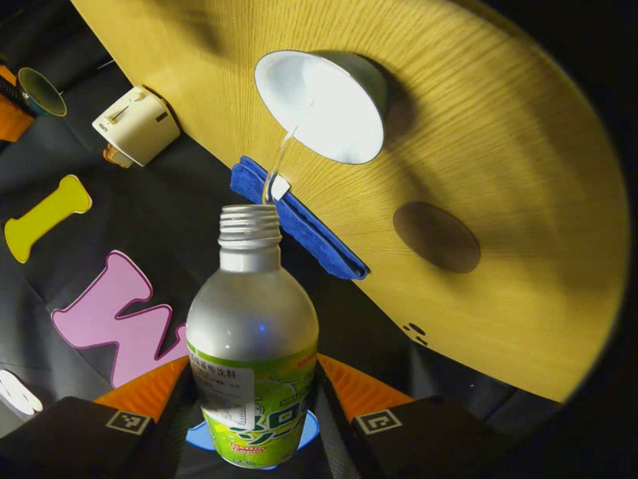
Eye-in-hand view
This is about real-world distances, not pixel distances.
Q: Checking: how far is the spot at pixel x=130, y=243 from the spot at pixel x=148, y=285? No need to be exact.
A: 117 mm.
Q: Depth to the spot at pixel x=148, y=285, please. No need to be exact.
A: 432 mm.
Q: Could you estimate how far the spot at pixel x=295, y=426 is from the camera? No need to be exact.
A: 103 mm.
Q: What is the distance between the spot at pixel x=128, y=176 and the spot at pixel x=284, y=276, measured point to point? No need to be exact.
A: 586 mm.
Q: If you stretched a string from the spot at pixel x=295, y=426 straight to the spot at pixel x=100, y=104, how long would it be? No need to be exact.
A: 865 mm.
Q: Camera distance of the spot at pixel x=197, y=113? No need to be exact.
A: 420 mm.
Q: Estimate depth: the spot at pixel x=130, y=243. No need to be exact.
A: 433 mm.
